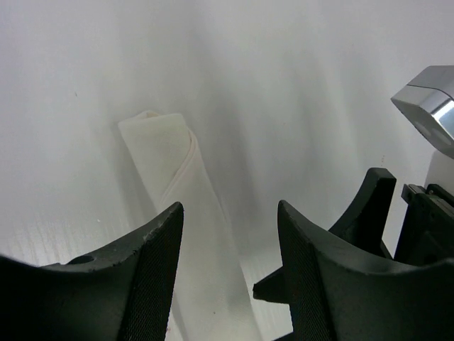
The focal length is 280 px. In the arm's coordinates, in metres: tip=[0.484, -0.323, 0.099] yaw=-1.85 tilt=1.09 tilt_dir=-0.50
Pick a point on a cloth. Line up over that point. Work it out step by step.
Cloth: at (211, 309)
Where the gripper would land: (191, 210)
Error right in the picture ≈ 0.018 m
Error up in the picture ≈ -0.077 m
Picture right, in the arm's axes = (cos(yaw), sin(yaw)) = (cos(-1.85), sin(-1.85)) = (-0.276, -0.961)
Picture up, in the arm's axes = (-sin(yaw), cos(yaw)) = (0.961, -0.276)
Move = error right · picture right + error up · picture up = 0.018 · (-0.276, -0.961) + (-0.077) · (0.961, -0.276) = (-0.079, 0.004) m
Goal = tip + move = (0.484, -0.323) + (-0.079, 0.004) = (0.405, -0.319) m
Length of the move = √((-0.079)² + 0.004²) = 0.079 m
Already lined up (within 0.02 m)? 0.079 ≥ 0.02, so no
